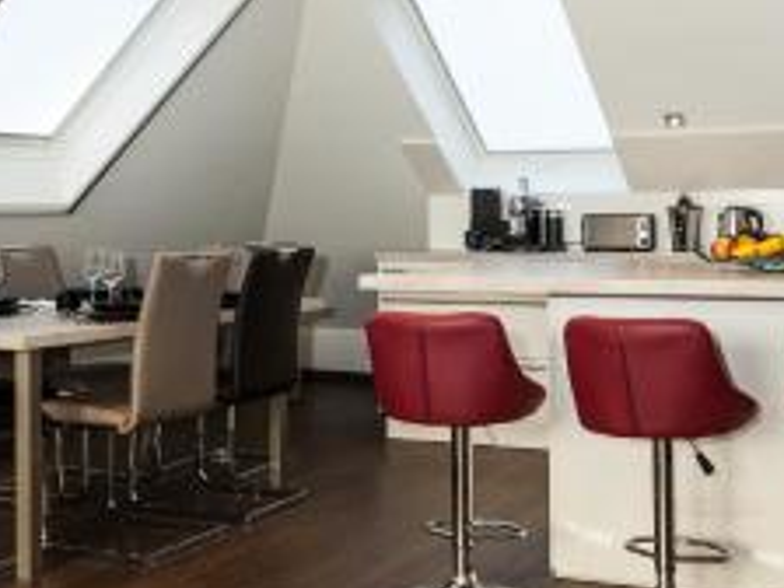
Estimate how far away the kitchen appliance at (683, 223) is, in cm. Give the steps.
Opposite edges: (686, 193), (684, 253)
Physical size ≈ 30.0 cm
Size in pixels = √((686 − 684)² + (253 − 193)²) = 60 px
Focal length ≈ 1190 px
Depth = focal length × physical size ÷ size in pixels = 1190 × 30.0 ÷ 60 = 595.0 cm
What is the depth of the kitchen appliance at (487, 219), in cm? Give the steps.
Opposite edges: (487, 187), (487, 251)
Physical size ≈ 34.3 cm
Size in pixels = 251 − 187 = 64 px
Depth = focal length × physical size ÷ size in pixels = 1190 × 34.3 ÷ 64 = 637.8 cm
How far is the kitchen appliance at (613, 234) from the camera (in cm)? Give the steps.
Opposite edges: (579, 232), (657, 232)
Physical size ≈ 40.4 cm
Size in pixels = 657 − 579 = 78 px
Depth = focal length × physical size ÷ size in pixels = 1190 × 40.4 ÷ 78 = 616.4 cm
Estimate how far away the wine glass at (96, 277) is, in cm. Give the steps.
Opposite edges: (94, 247), (94, 308)
Physical size ≈ 22.9 cm
Size in pixels = 308 − 247 = 61 px
Depth = focal length × physical size ÷ size in pixels = 1190 × 22.9 ÷ 61 = 446.7 cm
